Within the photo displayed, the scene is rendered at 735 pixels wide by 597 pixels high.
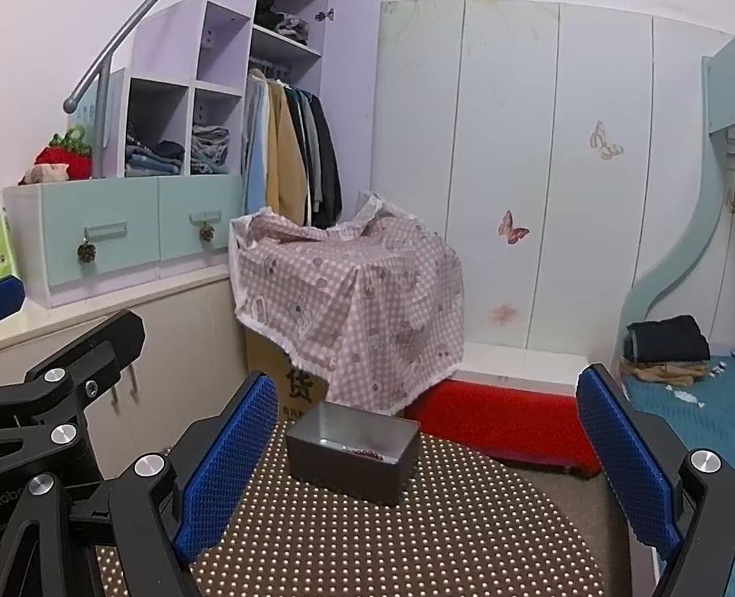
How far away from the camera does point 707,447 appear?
86.5 cm

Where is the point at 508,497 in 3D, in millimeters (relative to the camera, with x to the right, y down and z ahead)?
(166, 248, 469)

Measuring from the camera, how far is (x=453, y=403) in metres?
1.546

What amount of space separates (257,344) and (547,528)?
3.677ft

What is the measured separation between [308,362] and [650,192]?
1.401 m

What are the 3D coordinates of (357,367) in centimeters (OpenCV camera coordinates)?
(-2.8, 18.1, 112.8)

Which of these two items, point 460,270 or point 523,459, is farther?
point 460,270

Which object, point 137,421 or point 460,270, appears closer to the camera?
point 137,421

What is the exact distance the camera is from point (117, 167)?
38.42 inches

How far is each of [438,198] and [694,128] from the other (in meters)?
1.132

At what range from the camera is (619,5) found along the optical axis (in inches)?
48.31

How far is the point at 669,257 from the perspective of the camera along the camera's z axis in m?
1.384

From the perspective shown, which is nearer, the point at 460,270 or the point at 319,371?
the point at 319,371

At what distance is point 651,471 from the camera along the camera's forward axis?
73 mm

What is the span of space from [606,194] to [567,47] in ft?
2.062

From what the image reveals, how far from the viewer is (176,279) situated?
1.187 meters

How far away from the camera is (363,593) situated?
1.115 feet
